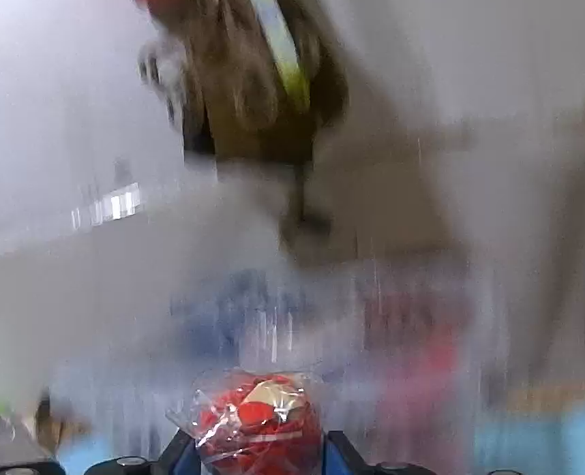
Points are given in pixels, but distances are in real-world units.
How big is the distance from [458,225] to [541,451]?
0.777 meters

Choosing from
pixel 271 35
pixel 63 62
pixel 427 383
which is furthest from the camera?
pixel 63 62

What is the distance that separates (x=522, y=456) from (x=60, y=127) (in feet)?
3.364

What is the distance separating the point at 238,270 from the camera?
1038mm

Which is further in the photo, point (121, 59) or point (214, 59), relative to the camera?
point (121, 59)

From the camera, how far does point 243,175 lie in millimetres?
1025

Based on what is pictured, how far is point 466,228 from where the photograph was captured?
1060mm

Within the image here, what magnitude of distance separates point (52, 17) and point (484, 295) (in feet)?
3.497

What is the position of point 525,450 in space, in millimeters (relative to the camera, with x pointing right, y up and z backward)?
(179, -152, -328)

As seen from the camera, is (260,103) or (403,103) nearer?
(260,103)

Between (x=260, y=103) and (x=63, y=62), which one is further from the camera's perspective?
(x=63, y=62)

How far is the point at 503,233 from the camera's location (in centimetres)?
106.5

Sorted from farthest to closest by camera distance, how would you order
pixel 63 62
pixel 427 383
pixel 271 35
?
pixel 63 62
pixel 271 35
pixel 427 383

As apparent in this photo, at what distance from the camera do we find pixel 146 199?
101.5 centimetres

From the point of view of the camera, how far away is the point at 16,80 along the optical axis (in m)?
0.975

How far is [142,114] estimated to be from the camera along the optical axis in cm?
100.3

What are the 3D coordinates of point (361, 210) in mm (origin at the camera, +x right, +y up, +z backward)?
(142, 57, -1043)

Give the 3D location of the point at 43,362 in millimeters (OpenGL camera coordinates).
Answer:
(-564, -268, -1025)

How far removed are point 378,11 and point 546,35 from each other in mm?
410

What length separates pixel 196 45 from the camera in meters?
0.792

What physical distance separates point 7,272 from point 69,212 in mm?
202

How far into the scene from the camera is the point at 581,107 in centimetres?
104.8

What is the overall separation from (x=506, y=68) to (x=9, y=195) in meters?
1.133
